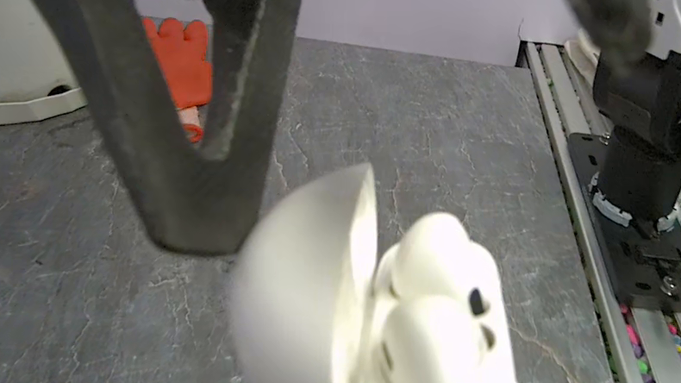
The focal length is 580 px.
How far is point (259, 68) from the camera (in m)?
0.106
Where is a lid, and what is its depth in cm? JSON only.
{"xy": [303, 271], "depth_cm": 7.6}
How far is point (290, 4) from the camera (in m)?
0.123
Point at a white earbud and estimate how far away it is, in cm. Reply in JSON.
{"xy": [428, 335], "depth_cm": 7.2}
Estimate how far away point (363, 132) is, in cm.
52.9
